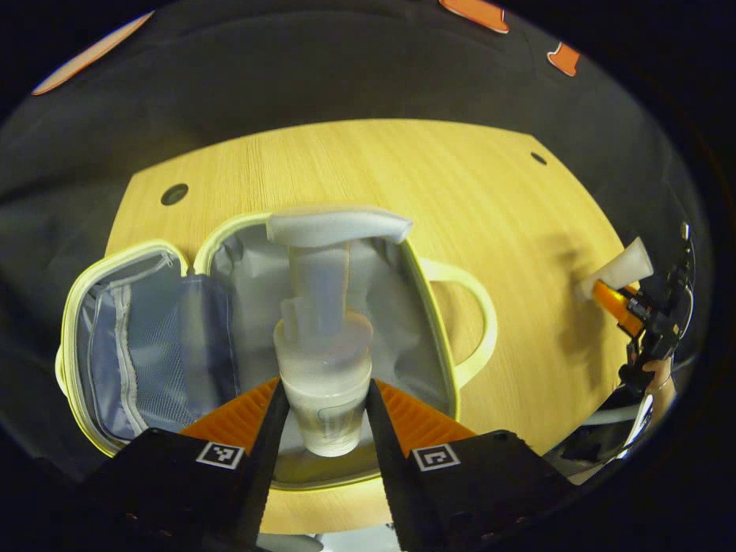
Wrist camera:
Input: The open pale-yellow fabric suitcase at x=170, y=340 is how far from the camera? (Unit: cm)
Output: roughly 20.7 cm
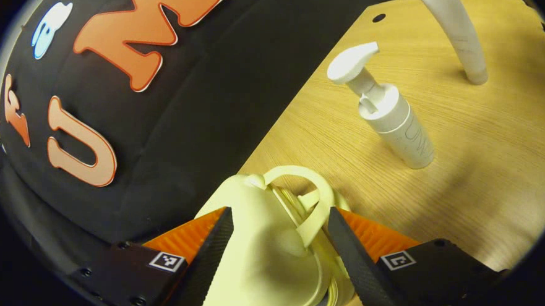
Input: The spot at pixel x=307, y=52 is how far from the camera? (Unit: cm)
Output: roughly 55.1 cm
